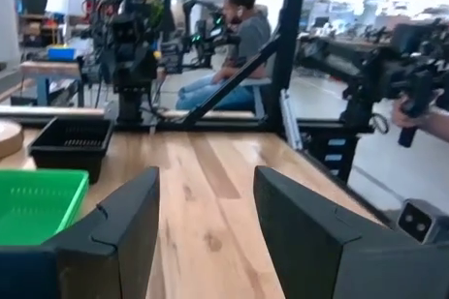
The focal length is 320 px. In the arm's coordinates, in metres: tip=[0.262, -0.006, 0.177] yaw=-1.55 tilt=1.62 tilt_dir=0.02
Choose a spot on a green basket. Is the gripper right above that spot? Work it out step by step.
Green basket: pixel (21, 206)
Where the gripper would land: below the picture
Offset right in the picture ≈ -0.205 m
Offset up in the picture ≈ 0.250 m
Picture right, in the arm's axes = (cos(yaw), sin(yaw)) = (cos(-1.55), sin(-1.55)) = (0.021, -1.000)
Picture up, in the arm's axes = (-sin(yaw), cos(yaw)) = (1.000, 0.021)
Move = offset right × picture right + offset up × picture up = -0.205 × (0.021, -1.000) + 0.250 × (1.000, 0.021) = (0.246, 0.210) m
Goal = tip + move = (0.262, -0.006) + (0.246, 0.210) = (0.508, 0.204) m
Length of the move = √(0.246² + 0.210²) = 0.323 m
Lined up (within 0.02 m)? 0.323 ≥ 0.02, so no
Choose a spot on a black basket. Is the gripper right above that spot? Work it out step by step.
Black basket: pixel (67, 149)
Where the gripper would land: below the picture
Offset right in the picture ≈ -0.179 m
Offset up in the picture ≈ 0.347 m
Picture right, in the arm's axes = (cos(yaw), sin(yaw)) = (cos(-1.55), sin(-1.55)) = (0.021, -1.000)
Picture up, in the arm's axes = (-sin(yaw), cos(yaw)) = (1.000, 0.021)
Move = offset right × picture right + offset up × picture up = -0.179 × (0.021, -1.000) + 0.347 × (1.000, 0.021) = (0.343, 0.186) m
Goal = tip + move = (0.262, -0.006) + (0.343, 0.186) = (0.605, 0.180) m
Length of the move = √(0.343² + 0.186²) = 0.390 m
Lined up (within 0.02 m)? 0.390 ≥ 0.02, so no
